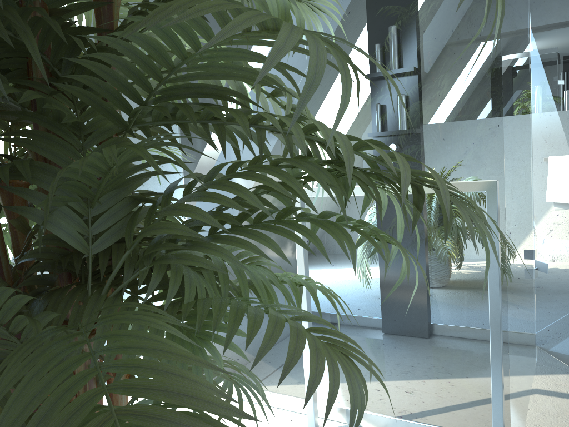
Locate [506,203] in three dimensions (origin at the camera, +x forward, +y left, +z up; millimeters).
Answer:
(2352, -1060, 49)

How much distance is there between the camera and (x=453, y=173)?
4.89 feet

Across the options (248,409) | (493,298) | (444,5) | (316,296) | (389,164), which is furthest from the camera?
(248,409)

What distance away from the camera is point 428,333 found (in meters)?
1.59

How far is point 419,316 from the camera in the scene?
5.24ft

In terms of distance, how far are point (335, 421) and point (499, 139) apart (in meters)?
1.13

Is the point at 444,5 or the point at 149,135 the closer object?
the point at 149,135

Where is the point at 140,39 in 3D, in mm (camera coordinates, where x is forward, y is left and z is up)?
(407, 119, 144)

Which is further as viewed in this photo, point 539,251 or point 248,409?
point 539,251

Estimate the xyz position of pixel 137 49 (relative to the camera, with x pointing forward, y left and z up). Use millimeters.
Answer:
(428, 128, 143)

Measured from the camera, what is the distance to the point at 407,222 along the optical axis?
54 centimetres

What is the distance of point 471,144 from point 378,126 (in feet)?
0.97

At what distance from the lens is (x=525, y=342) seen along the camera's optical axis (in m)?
2.38

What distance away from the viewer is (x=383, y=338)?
1.67 m

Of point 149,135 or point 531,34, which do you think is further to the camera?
point 531,34

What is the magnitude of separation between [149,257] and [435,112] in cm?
120

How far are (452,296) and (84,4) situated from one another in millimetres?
1321

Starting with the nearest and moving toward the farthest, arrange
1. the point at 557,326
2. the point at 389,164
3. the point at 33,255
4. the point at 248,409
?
the point at 389,164
the point at 33,255
the point at 248,409
the point at 557,326

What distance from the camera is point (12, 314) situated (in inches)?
18.0

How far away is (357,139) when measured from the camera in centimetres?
50

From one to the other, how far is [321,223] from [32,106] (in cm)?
36

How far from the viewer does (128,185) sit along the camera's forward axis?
1.80 feet

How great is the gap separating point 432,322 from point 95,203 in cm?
130
